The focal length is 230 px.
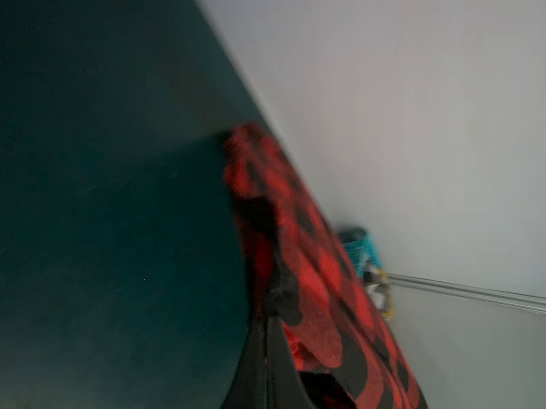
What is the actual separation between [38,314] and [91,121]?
0.571 feet

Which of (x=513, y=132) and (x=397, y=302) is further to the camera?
(x=397, y=302)

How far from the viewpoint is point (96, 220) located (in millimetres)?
229

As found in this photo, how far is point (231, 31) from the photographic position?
0.366m

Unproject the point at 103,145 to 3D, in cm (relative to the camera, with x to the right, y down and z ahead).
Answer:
(-17.9, -5.8, 23.2)

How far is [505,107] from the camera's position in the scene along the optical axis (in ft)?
1.092

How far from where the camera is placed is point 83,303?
22.2 centimetres

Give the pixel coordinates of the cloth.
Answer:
(322,283)

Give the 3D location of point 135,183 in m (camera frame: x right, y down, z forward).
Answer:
(-0.159, -0.023, 0.258)

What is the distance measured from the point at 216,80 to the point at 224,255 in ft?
0.844

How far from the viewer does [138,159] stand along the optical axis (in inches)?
10.24

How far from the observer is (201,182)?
328 mm

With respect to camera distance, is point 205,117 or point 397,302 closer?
point 205,117

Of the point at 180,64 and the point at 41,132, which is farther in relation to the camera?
the point at 180,64

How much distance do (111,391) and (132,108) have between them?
11.44 inches

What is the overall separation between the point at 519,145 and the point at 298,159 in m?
0.376

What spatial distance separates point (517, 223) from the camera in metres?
0.491

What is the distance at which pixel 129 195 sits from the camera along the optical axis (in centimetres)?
25.3
